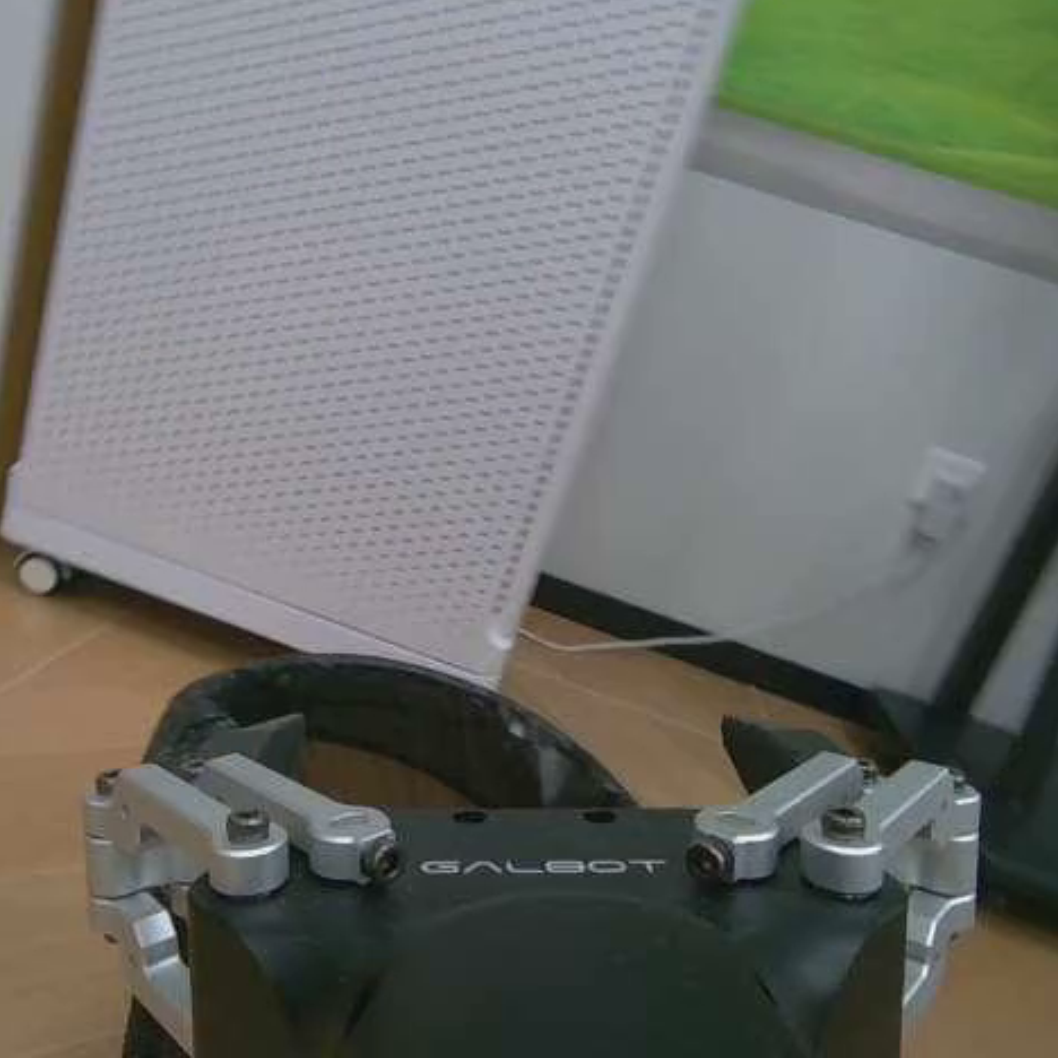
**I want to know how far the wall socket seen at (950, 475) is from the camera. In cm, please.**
Somewhere near 125.6 centimetres.

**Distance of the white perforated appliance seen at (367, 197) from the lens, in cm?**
Its depth is about 80.4 centimetres.

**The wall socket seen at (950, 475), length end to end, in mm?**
Around 134 millimetres long.

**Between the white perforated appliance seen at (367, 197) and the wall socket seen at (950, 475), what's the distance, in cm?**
About 92.6 centimetres.

